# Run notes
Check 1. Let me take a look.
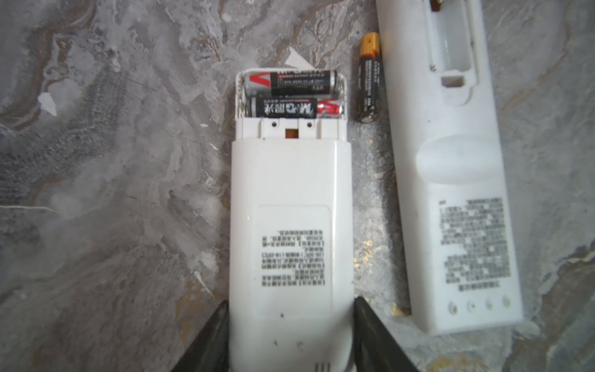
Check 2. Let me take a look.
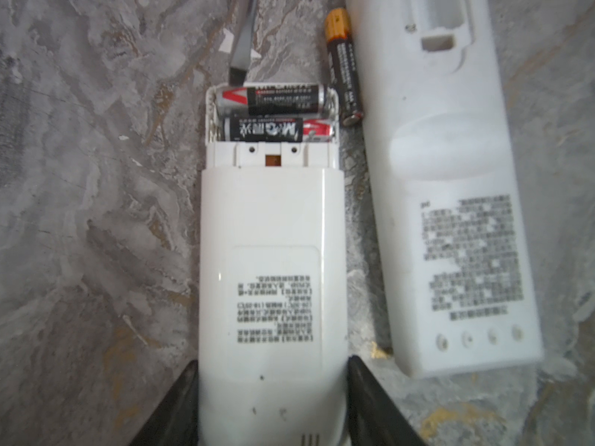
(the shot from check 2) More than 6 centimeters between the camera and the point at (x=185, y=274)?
Yes
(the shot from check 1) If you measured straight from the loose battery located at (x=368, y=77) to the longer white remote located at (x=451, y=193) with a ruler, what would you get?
About 6.7 centimeters apart.
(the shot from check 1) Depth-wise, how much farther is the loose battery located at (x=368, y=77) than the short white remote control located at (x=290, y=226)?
2.2 centimeters behind.
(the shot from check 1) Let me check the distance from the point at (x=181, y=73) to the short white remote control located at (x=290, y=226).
About 9.7 centimeters, straight-line.
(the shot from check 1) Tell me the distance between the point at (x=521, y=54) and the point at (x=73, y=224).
26.4 centimeters or so.
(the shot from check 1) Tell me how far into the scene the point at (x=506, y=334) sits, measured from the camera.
The camera is 11.1 centimeters from the point at (x=506, y=334).
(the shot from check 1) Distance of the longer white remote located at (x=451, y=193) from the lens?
About 9.5 centimeters.
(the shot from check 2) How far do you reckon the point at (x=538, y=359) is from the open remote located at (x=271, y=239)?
About 9.9 centimeters, straight-line.
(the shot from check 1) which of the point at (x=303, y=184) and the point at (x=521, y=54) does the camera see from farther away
Looks like the point at (x=521, y=54).
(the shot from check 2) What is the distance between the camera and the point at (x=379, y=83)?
About 9.6 centimeters from the camera.
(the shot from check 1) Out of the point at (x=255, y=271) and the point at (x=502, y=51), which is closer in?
The point at (x=255, y=271).
